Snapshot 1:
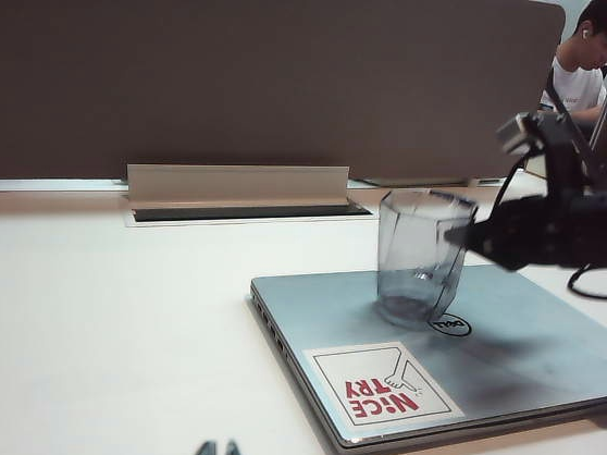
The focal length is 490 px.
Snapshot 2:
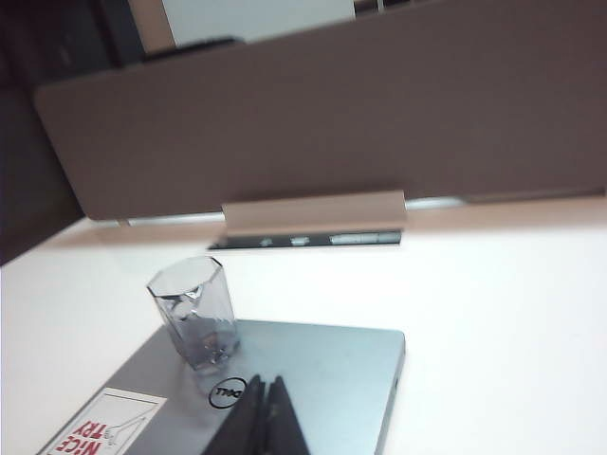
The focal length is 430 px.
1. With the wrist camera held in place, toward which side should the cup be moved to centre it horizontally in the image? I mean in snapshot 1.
left
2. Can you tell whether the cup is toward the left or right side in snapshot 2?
left
